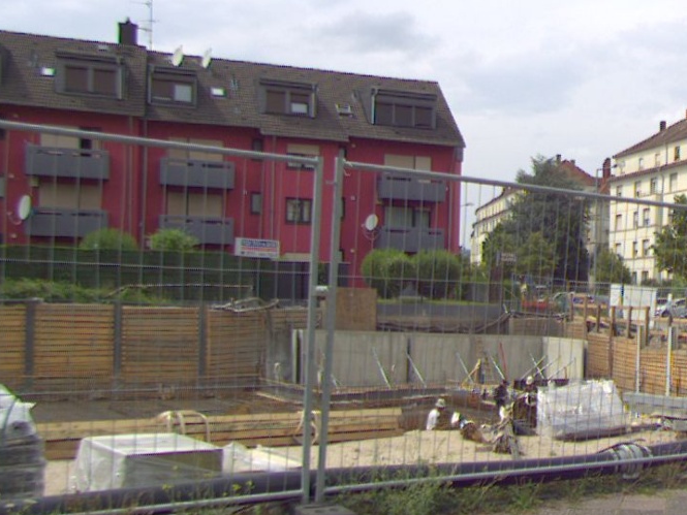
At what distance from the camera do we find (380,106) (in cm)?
5844

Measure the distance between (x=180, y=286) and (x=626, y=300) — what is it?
66.7ft

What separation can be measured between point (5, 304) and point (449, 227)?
1043 inches

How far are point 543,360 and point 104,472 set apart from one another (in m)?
44.0

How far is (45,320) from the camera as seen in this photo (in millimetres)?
39407

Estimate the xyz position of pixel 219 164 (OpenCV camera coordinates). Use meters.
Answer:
(-5.91, -4.46, 55.10)

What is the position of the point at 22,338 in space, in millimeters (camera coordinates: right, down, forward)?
(-10711, 2764, 39026)

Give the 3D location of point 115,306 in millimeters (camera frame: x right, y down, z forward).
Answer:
(-7970, 1763, 40426)

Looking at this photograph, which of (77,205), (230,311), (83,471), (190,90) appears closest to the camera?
(83,471)

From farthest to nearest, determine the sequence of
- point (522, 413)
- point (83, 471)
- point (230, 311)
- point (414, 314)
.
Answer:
point (414, 314)
point (230, 311)
point (522, 413)
point (83, 471)

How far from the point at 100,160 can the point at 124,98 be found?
11.6 feet

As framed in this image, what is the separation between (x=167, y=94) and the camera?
56.5 meters

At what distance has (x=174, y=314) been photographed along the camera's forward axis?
136ft

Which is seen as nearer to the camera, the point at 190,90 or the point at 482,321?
the point at 482,321

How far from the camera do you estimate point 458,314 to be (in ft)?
158

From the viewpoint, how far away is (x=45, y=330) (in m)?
39.4

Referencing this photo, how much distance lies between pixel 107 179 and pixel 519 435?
4507 centimetres

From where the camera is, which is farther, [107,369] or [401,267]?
[401,267]

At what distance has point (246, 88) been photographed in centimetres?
5914

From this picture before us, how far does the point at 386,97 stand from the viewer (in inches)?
2303

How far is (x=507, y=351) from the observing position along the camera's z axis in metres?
48.5

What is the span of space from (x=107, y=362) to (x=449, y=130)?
84.2 ft

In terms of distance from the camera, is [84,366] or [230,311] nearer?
[84,366]
